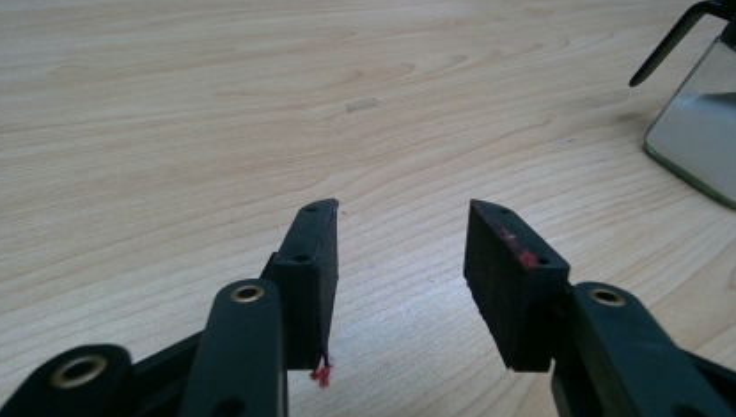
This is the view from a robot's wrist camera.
For point (201, 252) versus point (304, 181), the deeper object is point (304, 181).
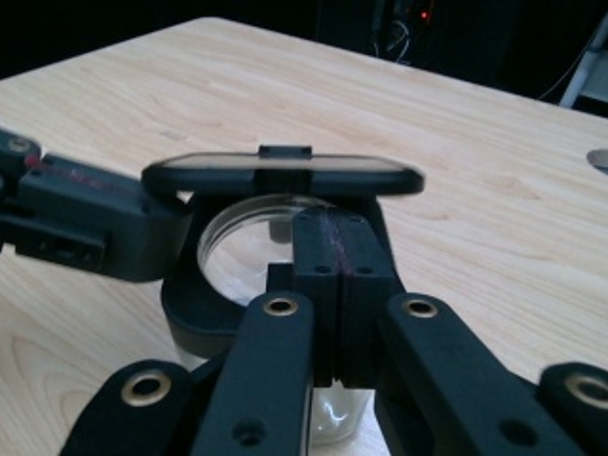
For point (591, 380) versus point (500, 312), the deeper object is point (500, 312).
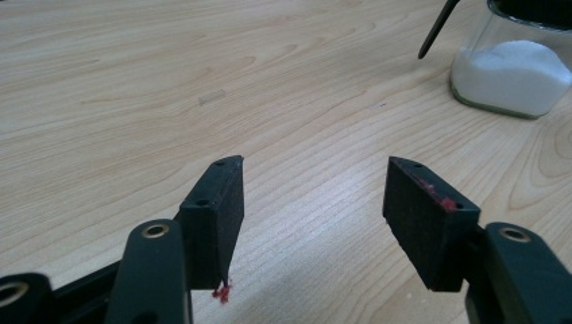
For point (340, 64) versus point (136, 147), the deeper object is point (340, 64).
